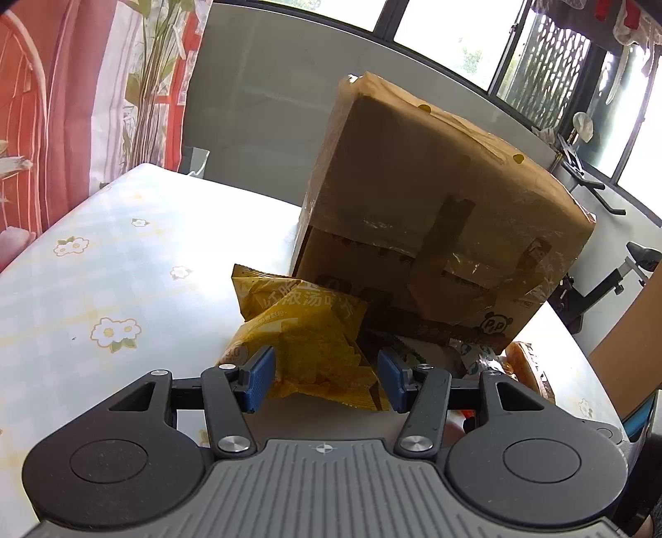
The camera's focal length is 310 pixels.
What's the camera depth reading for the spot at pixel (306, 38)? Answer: ~106.1 centimeters
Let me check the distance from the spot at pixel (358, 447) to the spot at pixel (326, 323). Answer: ~14.6 centimeters
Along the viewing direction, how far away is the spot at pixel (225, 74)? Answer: ~111.3 centimeters
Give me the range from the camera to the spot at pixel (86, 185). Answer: ~37.5 centimeters
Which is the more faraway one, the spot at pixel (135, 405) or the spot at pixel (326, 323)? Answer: The spot at pixel (326, 323)
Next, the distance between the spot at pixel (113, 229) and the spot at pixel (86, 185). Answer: ~17.0 centimeters
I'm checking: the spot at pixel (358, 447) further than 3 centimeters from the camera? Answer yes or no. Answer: Yes
